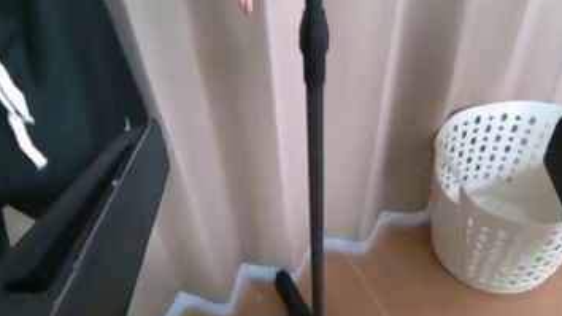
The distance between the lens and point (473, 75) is 45.9 inches.
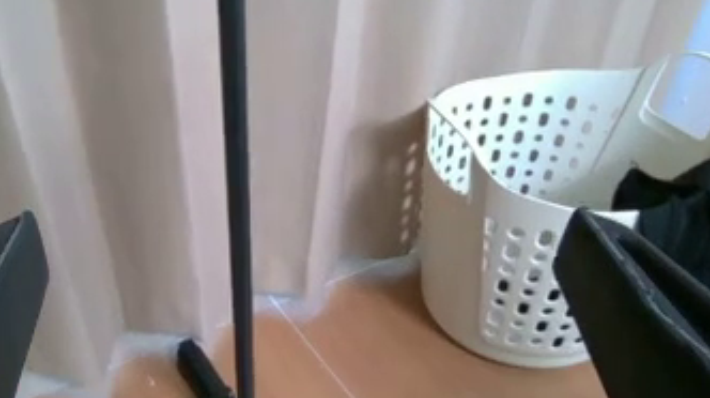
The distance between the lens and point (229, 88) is 24.1 inches.
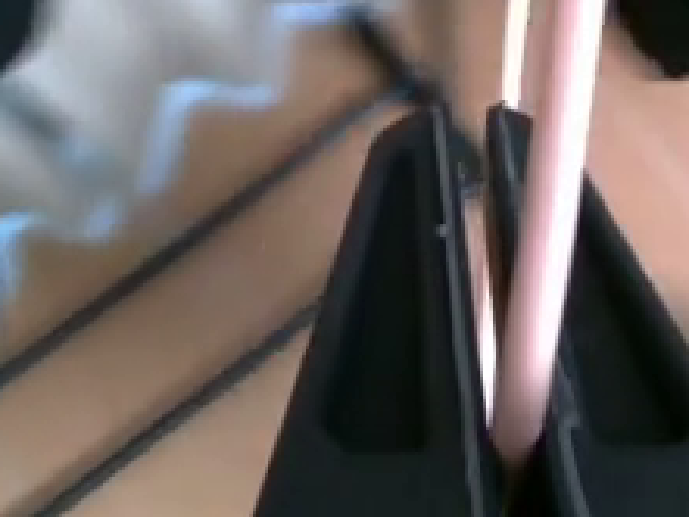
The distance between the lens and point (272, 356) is 47.7 inches.
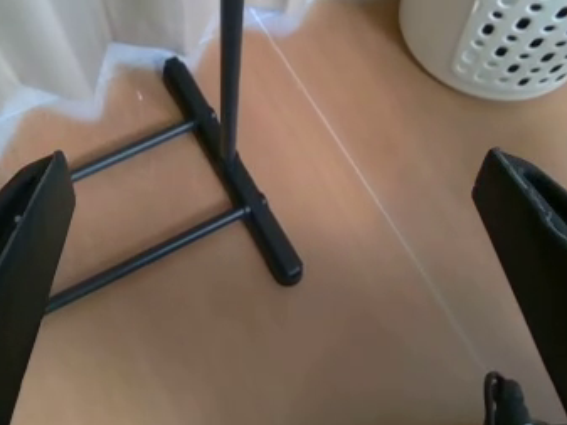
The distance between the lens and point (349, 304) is 31.3 inches.
